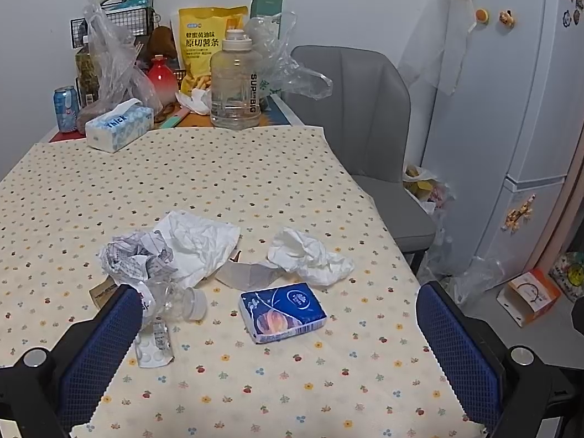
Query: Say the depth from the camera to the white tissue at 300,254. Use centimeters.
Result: 38.4 cm, roughly.
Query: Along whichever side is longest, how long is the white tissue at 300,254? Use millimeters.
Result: That's around 92 mm.
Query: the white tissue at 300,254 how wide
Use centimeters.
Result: Probably around 4.4 cm.
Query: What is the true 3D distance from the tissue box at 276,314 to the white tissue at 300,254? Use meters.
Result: About 0.086 m apart.
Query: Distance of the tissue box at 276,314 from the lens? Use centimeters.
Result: The tissue box at 276,314 sits about 31.8 cm away.
